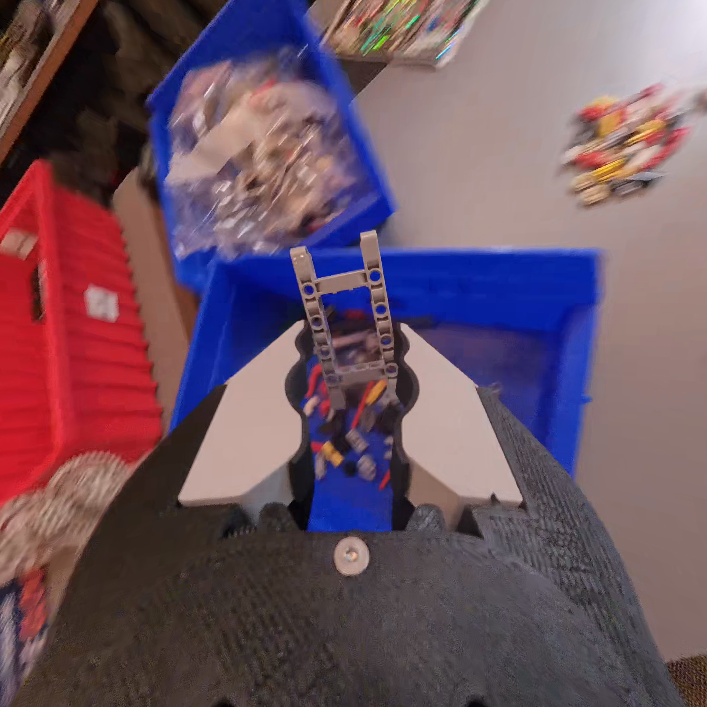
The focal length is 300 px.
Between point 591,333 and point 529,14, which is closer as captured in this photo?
point 591,333

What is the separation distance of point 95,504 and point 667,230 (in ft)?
1.575

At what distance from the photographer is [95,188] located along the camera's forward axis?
70.33 inches

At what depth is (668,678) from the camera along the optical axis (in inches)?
1.63

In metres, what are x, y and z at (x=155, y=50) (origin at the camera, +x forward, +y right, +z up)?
(1.428, -0.955, 1.458)

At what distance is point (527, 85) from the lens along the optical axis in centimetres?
27.1

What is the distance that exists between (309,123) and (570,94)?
241 mm

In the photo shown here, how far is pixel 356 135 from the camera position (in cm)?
23.8

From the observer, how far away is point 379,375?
5.67 inches

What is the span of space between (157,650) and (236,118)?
419mm

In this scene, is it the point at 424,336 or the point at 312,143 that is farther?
the point at 312,143

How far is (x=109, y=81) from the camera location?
117.4 cm

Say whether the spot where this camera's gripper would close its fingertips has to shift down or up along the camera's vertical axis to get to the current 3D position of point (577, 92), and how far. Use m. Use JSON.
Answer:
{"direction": "up", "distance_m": 0.207}

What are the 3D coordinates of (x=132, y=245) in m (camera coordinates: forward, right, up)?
(0.451, -0.336, 0.165)

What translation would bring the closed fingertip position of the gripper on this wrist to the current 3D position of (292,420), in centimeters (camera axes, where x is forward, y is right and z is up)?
(-7.2, -1.7, -3.3)

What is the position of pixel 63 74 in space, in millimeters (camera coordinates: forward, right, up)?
(1117, -1092, 1050)

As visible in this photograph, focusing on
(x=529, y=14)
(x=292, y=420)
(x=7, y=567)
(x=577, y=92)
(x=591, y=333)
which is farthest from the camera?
(x=529, y=14)

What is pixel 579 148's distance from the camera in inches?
9.52

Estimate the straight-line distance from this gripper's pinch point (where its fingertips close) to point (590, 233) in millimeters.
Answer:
218

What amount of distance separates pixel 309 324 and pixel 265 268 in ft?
0.491

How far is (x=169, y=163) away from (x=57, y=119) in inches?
59.32

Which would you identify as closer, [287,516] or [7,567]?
[287,516]

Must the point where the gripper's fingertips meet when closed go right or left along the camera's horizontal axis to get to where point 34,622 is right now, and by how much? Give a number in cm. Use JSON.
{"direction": "left", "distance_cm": 41.1}

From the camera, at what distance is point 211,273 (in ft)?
0.874

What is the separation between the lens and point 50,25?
1064 mm

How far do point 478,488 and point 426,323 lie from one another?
8.47 inches

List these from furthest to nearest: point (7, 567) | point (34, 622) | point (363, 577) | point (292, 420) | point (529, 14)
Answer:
point (34, 622) > point (529, 14) > point (7, 567) > point (292, 420) > point (363, 577)
